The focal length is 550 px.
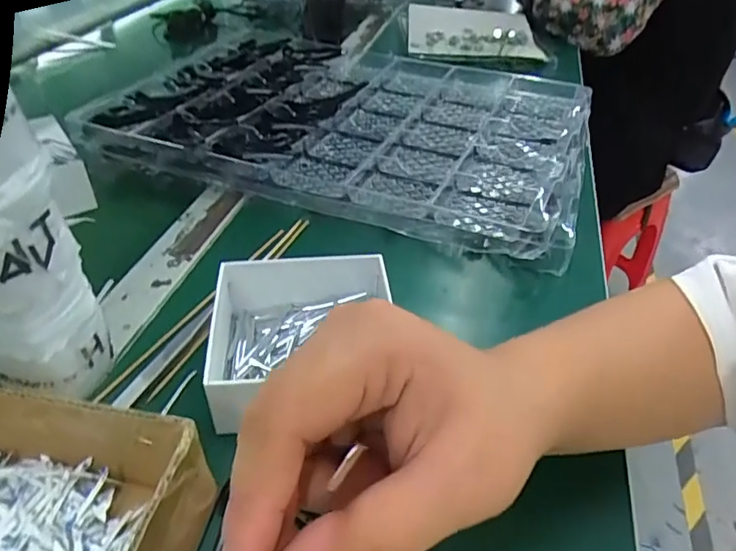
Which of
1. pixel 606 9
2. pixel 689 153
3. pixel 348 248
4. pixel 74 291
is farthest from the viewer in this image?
pixel 689 153

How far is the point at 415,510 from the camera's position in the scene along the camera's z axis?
0.143m

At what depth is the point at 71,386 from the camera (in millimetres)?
296

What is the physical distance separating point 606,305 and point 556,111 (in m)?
0.331

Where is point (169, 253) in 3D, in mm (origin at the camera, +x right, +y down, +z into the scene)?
(-152, -17, 417)

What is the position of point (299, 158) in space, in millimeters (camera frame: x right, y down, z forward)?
(-60, -104, 481)

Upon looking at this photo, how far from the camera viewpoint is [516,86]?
1.990 ft

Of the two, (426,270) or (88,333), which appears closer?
(88,333)

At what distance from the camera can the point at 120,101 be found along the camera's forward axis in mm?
534

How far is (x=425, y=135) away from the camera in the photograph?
0.528 m

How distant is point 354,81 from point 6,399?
49.8 cm

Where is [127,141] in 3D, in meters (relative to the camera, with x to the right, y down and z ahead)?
(-0.217, -0.121, 0.492)

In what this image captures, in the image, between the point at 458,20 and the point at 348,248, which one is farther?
the point at 458,20

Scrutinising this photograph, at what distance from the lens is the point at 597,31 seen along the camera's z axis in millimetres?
810

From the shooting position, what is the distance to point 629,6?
776mm

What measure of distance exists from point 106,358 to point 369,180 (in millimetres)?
246

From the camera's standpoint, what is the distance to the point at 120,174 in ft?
1.643

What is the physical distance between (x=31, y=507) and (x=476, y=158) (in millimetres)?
404

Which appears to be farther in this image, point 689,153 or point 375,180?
point 689,153

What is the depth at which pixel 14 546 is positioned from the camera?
0.227 meters

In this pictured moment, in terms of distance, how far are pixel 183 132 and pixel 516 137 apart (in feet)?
1.027

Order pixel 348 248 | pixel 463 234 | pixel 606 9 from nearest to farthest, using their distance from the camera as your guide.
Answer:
pixel 463 234, pixel 348 248, pixel 606 9

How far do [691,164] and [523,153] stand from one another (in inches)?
28.30
